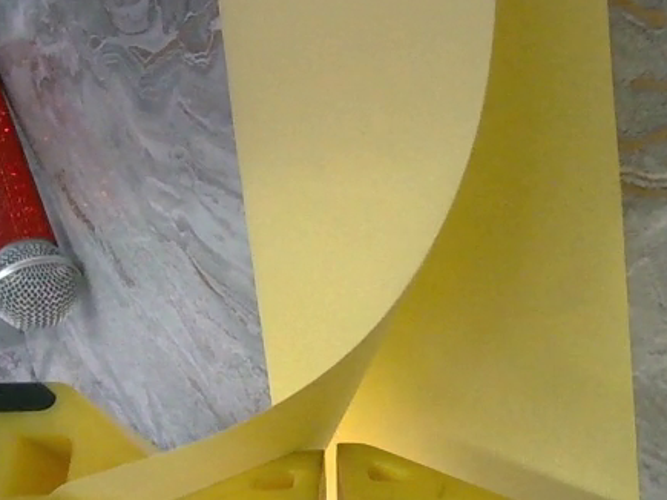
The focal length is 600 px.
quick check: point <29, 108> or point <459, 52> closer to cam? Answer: Point <459, 52>.
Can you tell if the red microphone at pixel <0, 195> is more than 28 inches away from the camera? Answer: No.
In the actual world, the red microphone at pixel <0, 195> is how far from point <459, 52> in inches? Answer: 13.5 inches.
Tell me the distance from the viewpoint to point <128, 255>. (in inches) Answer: 10.9 inches.
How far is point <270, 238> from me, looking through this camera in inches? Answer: 6.4 inches.
